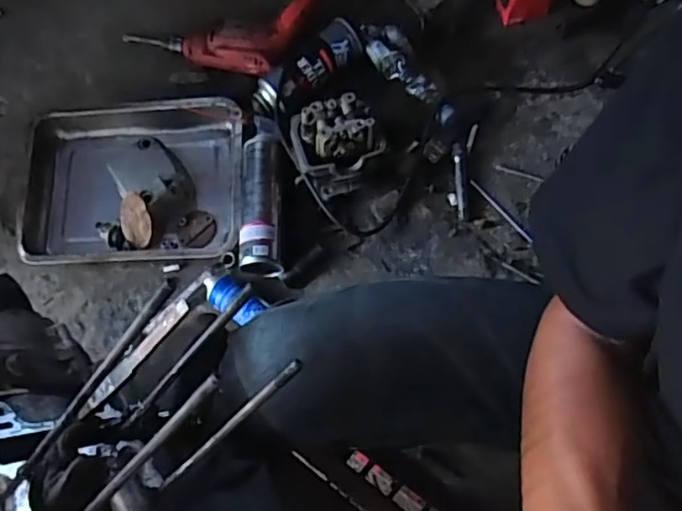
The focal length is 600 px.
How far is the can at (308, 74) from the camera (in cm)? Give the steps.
Edge pixels: (256, 111), (357, 31)
Actual size: about 19.9 cm
Apparent size = sqrt((357 - 256)^2 + (111 - 31)^2) = 129 px
Depth = focal length * actual size / apparent size = 600 * 19.9 / 129 = 92.6 cm
